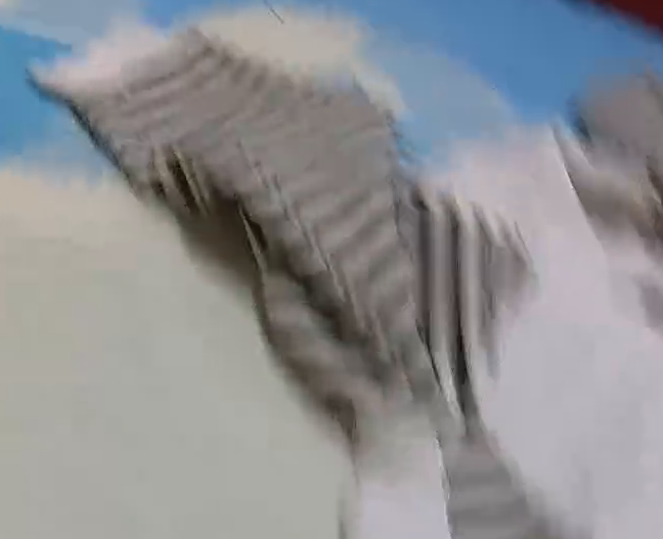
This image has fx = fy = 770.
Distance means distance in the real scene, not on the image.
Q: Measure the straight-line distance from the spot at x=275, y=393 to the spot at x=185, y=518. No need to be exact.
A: 0.07 m.
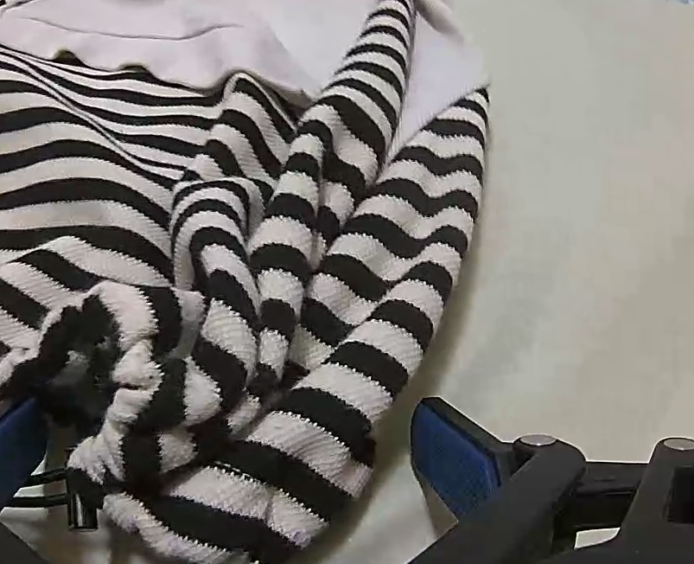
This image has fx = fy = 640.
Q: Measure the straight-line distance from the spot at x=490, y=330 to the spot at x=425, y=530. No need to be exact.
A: 0.07 m.
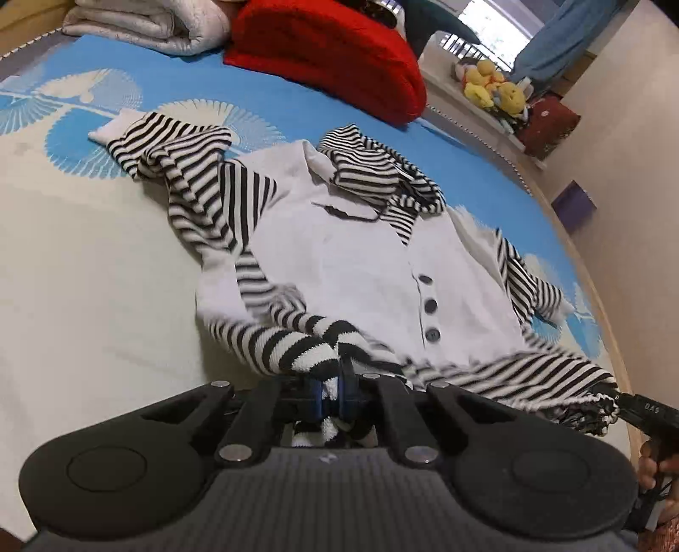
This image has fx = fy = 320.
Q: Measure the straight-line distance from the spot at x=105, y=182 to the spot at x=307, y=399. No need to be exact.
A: 0.38 m.
